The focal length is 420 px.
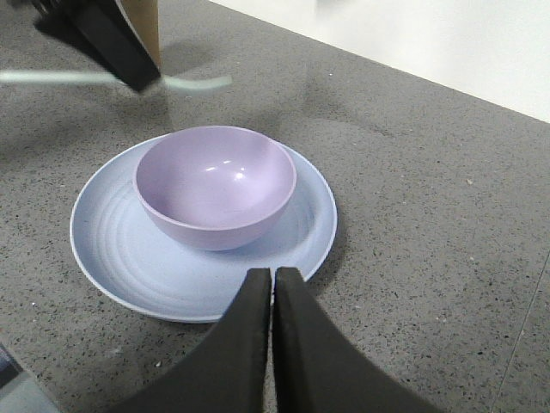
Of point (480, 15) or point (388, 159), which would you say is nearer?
point (388, 159)

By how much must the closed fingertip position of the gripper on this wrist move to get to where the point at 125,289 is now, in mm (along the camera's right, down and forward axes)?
(-110, 43, 198)

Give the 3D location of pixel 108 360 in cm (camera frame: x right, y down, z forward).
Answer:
(-11.2, 11.5, 29.3)

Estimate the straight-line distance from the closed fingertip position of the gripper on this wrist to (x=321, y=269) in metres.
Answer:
0.246

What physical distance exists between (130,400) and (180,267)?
293mm

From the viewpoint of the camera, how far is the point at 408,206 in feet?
1.402

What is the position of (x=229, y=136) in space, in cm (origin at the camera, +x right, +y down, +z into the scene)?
(-4.2, -5.3, 40.8)

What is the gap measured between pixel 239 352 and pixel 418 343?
280 mm

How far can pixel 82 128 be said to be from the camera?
48.9cm

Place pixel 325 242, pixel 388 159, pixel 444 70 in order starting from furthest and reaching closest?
pixel 444 70 > pixel 388 159 > pixel 325 242

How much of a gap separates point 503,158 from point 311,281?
0.300 meters

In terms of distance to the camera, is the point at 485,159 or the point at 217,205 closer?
the point at 217,205

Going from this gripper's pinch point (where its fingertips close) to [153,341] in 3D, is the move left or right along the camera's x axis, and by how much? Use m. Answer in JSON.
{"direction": "left", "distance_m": 0.085}

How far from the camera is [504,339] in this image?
324mm

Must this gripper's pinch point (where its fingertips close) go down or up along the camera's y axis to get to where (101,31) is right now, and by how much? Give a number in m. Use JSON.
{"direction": "up", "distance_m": 0.128}

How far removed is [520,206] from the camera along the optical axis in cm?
43.9

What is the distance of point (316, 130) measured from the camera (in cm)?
51.8

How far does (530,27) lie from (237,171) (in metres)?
0.404

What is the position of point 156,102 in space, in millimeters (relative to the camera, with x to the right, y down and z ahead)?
(-147, -112, 542)

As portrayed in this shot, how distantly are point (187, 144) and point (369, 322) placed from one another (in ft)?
0.726

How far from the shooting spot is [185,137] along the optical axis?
39.4 centimetres

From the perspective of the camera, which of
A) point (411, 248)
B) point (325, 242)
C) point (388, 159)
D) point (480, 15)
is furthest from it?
point (480, 15)

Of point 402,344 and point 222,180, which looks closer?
point 402,344

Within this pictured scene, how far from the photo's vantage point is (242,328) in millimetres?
84

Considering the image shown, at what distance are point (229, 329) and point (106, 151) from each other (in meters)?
0.421

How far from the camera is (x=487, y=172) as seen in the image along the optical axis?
1.566ft

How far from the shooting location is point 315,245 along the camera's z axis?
36.1 cm
